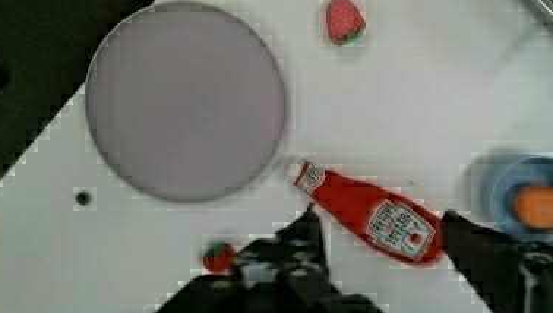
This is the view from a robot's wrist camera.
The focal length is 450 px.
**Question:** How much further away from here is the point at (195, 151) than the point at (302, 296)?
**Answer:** 498 millimeters.

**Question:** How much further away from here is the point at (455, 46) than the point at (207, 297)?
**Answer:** 498 millimeters.

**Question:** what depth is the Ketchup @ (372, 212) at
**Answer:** 549 millimeters.

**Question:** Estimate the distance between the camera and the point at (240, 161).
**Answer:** 596 millimeters.

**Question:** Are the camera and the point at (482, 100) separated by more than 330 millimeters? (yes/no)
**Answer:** Yes.

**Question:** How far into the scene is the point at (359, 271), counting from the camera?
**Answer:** 597 millimeters.

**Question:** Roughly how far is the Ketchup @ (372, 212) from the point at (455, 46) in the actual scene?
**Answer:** 255 millimeters.

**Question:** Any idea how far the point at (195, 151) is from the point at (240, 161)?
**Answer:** 60 millimeters.

